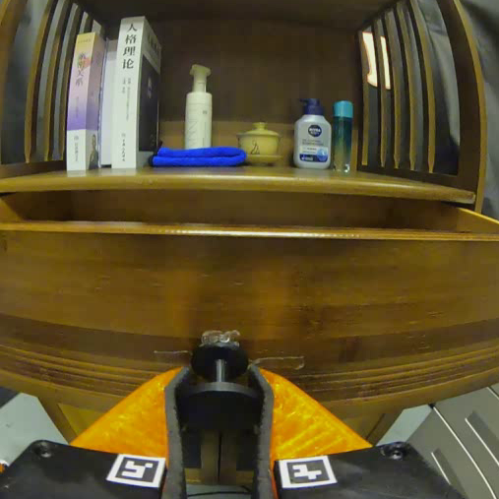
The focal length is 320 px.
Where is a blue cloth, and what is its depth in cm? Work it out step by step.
Pixel: (214, 155)
Endpoints: (153, 156), (245, 156)
Apparent span = 245 - 153 = 92 px
Real span: about 13.4 cm
Distance from the camera = focal length * real span / apparent span = 320 * 13.4 / 92 = 46.6 cm
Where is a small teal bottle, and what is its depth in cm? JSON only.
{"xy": [341, 145], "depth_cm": 51.2}
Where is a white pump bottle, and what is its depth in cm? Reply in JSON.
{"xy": [201, 97], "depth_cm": 47.1}
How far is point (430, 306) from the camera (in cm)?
14.0
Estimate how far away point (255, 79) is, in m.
0.552
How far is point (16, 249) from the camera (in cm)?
13.6
